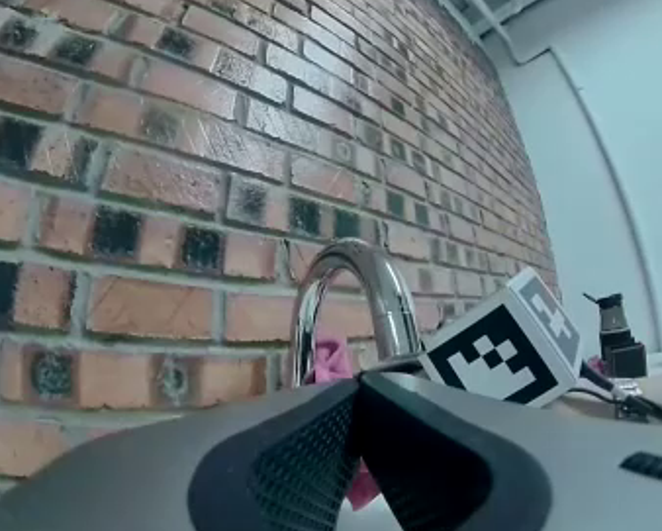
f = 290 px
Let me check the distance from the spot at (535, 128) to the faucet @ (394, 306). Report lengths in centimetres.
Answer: Roughly 172.2 cm.
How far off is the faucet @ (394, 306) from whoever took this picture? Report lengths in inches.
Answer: Roughly 5.6 in.
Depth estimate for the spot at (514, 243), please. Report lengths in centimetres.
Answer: Roughly 82.9 cm.
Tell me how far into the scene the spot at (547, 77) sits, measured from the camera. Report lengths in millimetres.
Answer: Roughly 1192 mm.
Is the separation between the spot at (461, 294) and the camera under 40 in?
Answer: Yes.
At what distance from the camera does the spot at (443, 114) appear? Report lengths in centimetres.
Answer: Roughly 69.3 cm.
